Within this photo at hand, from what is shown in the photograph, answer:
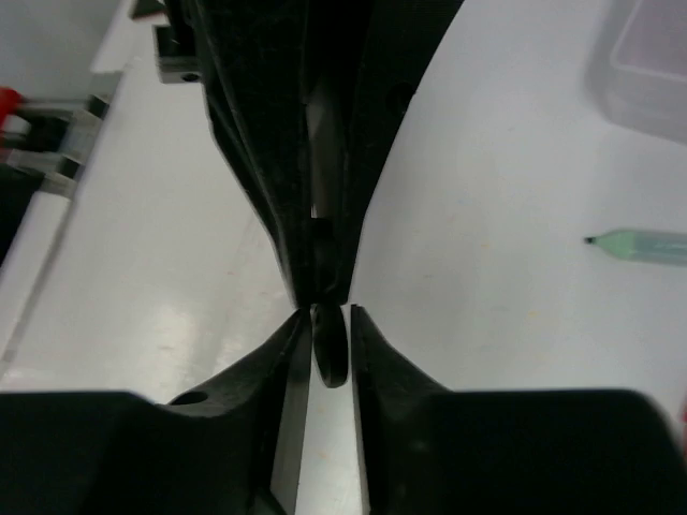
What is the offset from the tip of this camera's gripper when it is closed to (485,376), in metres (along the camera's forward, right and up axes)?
(0.189, 0.117, -0.073)

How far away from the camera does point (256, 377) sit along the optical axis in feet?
0.28

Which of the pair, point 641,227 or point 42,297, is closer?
point 641,227

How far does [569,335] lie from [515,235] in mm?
91

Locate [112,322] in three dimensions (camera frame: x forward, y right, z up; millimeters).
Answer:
(569, -316, -84)

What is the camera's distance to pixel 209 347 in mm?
479

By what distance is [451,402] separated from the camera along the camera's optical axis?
0.03 metres

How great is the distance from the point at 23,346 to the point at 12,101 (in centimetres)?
44.0

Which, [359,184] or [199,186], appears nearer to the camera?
[359,184]

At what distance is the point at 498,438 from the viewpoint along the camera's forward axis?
3.1cm

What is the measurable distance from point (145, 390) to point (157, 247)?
0.19 m

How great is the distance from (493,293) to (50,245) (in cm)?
70.0

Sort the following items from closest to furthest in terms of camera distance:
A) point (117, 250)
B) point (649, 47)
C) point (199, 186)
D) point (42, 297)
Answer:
point (649, 47)
point (199, 186)
point (117, 250)
point (42, 297)

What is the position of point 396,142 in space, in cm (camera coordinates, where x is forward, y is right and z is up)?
(44.1, 5.3, 12.3)

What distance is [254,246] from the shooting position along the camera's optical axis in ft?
1.61

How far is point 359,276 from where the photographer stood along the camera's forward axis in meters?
0.42

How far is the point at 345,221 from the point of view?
134 mm

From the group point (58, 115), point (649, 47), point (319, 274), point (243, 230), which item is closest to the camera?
point (319, 274)

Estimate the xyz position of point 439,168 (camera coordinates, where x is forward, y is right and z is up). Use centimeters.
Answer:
(40.9, 9.1, 8.8)

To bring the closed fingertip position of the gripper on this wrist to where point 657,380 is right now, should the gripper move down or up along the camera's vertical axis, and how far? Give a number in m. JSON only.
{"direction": "down", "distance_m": 0.063}

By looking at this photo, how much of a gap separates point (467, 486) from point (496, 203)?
14.66 inches

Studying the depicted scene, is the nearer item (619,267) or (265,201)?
(265,201)

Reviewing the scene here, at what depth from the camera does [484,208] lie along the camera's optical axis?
1.239 feet

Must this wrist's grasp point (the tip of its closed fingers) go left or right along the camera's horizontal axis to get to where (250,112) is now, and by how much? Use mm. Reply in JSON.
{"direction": "left", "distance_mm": 19}

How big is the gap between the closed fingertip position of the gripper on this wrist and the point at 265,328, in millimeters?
314

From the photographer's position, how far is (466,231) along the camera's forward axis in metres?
0.38

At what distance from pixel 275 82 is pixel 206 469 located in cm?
8.6
